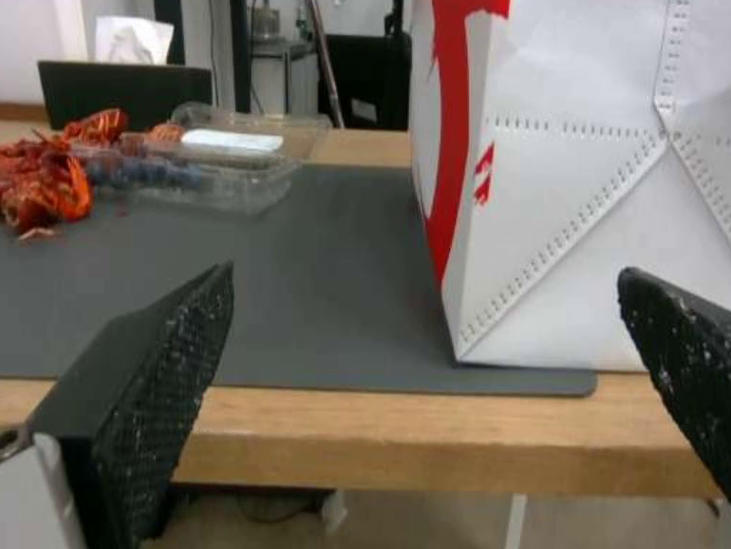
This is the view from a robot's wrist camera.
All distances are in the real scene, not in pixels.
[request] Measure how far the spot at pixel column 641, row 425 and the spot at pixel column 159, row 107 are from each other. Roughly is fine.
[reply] About 74 cm.
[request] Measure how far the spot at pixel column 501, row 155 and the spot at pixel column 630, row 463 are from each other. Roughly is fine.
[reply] About 11 cm.
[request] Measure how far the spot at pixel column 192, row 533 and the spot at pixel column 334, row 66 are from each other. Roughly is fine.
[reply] About 204 cm.
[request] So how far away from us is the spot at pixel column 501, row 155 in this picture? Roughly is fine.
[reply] I'd say 20 cm.
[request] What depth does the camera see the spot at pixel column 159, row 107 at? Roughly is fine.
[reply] 73 cm or so.
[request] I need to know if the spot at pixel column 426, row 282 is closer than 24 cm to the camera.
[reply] No
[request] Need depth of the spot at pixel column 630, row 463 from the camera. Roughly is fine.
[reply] About 19 cm.
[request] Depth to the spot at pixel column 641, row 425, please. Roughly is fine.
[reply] Roughly 20 cm.
